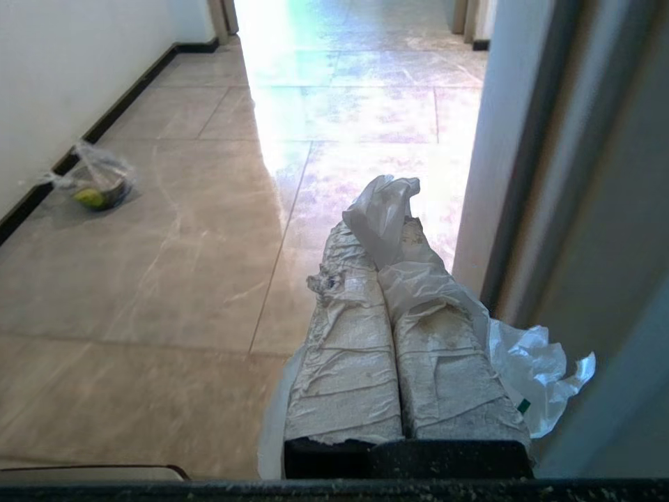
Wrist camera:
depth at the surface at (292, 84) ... 1.89 m
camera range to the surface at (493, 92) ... 0.44 m
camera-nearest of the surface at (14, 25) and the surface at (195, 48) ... The surface at (14, 25)
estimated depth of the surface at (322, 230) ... 1.23 m
